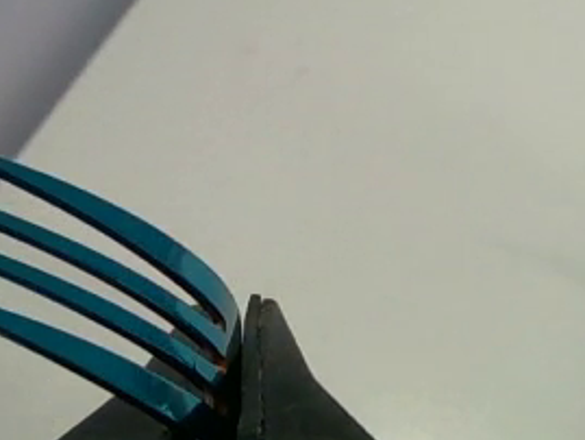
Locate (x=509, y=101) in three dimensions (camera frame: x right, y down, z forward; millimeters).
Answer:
(119, -65, 473)

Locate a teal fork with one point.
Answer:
(103,271)

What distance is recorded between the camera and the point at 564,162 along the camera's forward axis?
442 millimetres

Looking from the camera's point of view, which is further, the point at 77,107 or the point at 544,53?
the point at 77,107

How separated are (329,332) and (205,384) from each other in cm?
34.7

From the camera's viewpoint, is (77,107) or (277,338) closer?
(277,338)

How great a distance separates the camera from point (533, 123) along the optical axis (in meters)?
0.460

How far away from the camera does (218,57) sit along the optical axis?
58.2cm

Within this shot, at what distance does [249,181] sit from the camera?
20.42 inches

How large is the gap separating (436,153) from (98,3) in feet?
1.068

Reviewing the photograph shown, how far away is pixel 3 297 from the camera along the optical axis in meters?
0.551

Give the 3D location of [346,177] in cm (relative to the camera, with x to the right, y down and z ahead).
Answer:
(3.1, -2.4, 49.1)

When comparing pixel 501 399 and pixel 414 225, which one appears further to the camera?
pixel 414 225

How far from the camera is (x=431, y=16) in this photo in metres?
0.525

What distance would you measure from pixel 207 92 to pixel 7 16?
0.543ft

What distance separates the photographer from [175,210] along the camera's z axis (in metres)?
0.531

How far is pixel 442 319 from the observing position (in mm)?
427

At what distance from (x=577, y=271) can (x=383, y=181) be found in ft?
0.387
